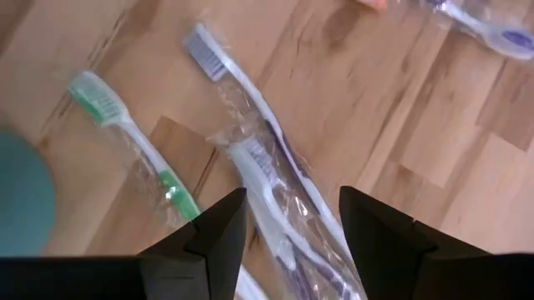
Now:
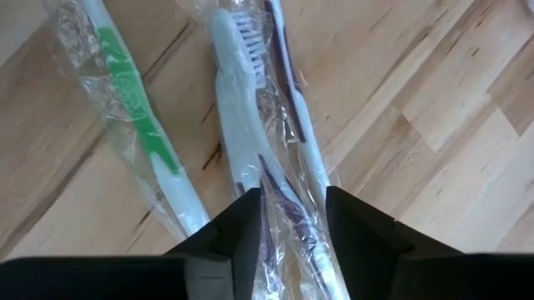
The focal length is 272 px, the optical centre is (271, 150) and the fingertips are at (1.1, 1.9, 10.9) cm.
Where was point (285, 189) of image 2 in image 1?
[314, 255]
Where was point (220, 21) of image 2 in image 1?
[236, 151]
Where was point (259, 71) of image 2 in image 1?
[271, 175]
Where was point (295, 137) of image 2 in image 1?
[311, 213]
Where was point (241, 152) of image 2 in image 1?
[273, 234]
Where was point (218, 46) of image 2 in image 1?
[238, 166]
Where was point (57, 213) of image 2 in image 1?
out of view
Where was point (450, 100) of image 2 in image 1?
[441, 141]
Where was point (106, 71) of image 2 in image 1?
[169, 200]
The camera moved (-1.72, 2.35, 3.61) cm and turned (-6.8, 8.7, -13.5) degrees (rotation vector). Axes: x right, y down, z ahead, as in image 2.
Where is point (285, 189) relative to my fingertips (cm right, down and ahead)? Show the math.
Same point in image 1: (314, 255)
Lens distortion: small
Without the rotation = (314, 255) rotated by (6.8, -8.7, 13.5) degrees = (251, 221)
Parallax in x = 251 - 285 = -34 px
Pixels from centre = 251 - 271 = -20 px
Depth = (focal length × move right - pixels from centre × move ahead) / parallax = (272 × (-1.72) - (-20) × 3.61) / (-34) = (-467.84 - (-72.2)) / (-34) = -395.64 / (-34) = 11.6 cm
Right of the camera = (x - centre x) × depth / focal length = (285 - 271) × 11.6 / 272 = 0.6 cm
Down from the camera = (y - centre y) × depth / focal length = (189 - 150) × 11.6 / 272 = 1.7 cm
Offset = (right, down, depth) - fingertips = (0.6, 1.7, 11.6) - (1.1, 1.9, 10.9) = (-0.5, -0.2, 0.7) cm
Is that point where the fingertips would close? maybe
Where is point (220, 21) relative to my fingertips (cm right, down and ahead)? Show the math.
Same point in image 1: (236, 151)
Lens distortion: small
Without the rotation = (236, 151) rotated by (6.8, -8.7, 13.5) degrees = (197, 105)
Parallax in y = 105 - 21 = 84 px
Pixels from centre = 105 - 150 = -45 px
Depth = (focal length × move down - pixels from centre × move ahead) / parallax = (272 × 2.35 - (-45) × 3.61) / 84 = (639.2 - (-162.45)) / 84 = 801.65 / 84 = 9.5 cm
Right of the camera = (x - centre x) × depth / focal length = (220 - 271) × 9.5 / 272 = -1.8 cm
Down from the camera = (y - centre y) × depth / focal length = (21 - 150) × 9.5 / 272 = -4.5 cm
Offset = (right, down, depth) - fingertips = (-1.8, -4.5, 9.5) - (1.1, 1.9, 10.9) = (-2.9, -6.4, -1.4) cm
Is that point where the fingertips would close? no
